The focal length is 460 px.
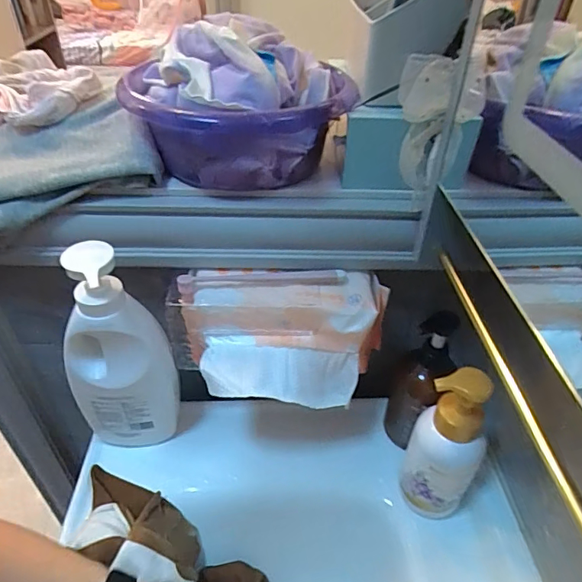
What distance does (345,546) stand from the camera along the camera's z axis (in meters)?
0.57

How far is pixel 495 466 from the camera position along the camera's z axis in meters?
0.54

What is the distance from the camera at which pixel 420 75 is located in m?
0.37

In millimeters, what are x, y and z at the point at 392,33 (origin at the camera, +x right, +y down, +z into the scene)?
(95, -241, 436)

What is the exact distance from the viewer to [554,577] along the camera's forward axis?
0.44m

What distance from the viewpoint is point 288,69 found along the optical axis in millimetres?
492

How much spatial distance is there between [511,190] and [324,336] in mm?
261

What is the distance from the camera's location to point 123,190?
489 mm

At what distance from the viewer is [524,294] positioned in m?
0.53

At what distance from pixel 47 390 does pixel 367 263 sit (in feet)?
1.70

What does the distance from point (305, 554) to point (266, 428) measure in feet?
0.54

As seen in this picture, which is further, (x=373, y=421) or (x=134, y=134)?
(x=373, y=421)

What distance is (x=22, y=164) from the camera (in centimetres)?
48.8

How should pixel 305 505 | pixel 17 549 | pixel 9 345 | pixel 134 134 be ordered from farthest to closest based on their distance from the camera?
pixel 9 345 > pixel 305 505 > pixel 134 134 > pixel 17 549

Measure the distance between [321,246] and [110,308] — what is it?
0.23m

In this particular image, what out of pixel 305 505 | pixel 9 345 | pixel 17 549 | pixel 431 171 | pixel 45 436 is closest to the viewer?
pixel 17 549

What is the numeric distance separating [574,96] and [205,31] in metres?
0.37

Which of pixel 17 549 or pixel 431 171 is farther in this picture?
pixel 431 171

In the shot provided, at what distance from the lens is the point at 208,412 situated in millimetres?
638

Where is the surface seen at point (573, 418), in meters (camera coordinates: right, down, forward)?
(0.268, 0.121, 0.435)

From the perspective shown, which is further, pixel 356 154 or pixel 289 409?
pixel 289 409

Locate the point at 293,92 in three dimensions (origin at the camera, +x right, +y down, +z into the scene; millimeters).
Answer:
(3, -208, 489)

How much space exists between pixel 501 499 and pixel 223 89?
1.743ft
